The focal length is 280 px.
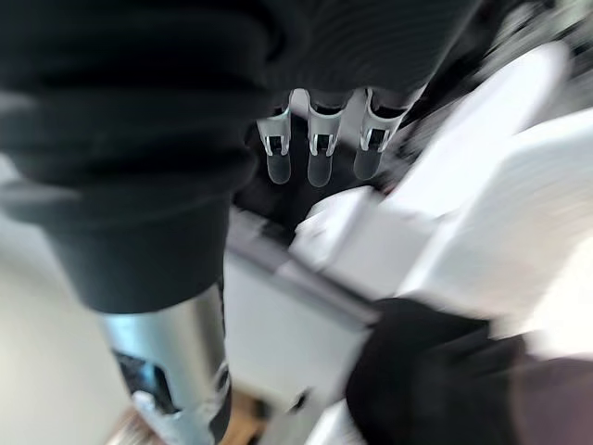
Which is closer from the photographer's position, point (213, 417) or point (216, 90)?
point (216, 90)

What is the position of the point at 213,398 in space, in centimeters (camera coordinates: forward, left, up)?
(8.6, 2.3, -5.1)

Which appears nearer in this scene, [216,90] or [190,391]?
[216,90]

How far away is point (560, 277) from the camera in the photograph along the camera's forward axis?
27.3cm

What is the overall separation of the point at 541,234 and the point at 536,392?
0.541 feet

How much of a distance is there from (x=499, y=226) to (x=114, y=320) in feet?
1.136

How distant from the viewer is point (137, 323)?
0.221 feet

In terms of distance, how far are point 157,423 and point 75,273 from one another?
2.07 inches

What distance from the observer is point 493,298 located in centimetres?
29.3

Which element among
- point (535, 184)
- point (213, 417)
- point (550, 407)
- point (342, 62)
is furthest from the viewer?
point (535, 184)

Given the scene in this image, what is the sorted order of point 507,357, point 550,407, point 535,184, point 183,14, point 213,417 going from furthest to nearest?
point 535,184 > point 507,357 > point 550,407 > point 213,417 > point 183,14

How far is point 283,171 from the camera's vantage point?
0.195 metres

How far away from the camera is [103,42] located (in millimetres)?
39

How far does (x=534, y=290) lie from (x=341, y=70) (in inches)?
13.26

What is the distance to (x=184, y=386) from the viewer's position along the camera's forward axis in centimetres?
7.8

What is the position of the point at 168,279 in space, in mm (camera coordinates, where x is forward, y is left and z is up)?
(65, 28, -11)

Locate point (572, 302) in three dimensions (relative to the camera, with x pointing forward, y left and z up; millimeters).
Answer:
(245, -252, -62)

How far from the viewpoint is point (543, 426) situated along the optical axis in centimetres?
17.9

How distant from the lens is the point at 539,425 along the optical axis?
0.589 feet

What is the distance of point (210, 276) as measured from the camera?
0.236 ft

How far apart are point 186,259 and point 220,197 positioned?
0.016 m

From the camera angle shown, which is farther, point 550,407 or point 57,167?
point 550,407

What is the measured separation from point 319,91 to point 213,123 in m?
0.030
